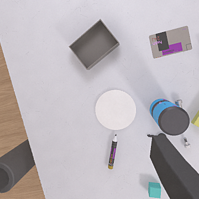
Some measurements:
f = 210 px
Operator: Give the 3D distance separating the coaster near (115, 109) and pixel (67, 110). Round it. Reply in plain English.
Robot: The coaster near (115, 109) and pixel (67, 110) sit about 12 cm from each other.
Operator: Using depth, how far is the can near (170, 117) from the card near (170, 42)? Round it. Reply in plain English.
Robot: The distance of the can near (170, 117) from the card near (170, 42) is about 20 cm.
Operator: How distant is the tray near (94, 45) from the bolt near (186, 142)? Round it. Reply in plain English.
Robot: The real-world distance between the bolt near (186, 142) and the tray near (94, 45) is approximately 32 cm.
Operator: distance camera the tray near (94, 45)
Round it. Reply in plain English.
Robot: In camera coordinates, the tray near (94, 45) has a depth of 50 cm.
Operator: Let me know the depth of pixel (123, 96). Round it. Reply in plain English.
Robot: The camera sees pixel (123, 96) at a depth of 51 cm.
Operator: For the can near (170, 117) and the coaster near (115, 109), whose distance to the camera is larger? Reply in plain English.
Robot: Of the can near (170, 117) and the coaster near (115, 109), the more distant from the viewpoint is the coaster.
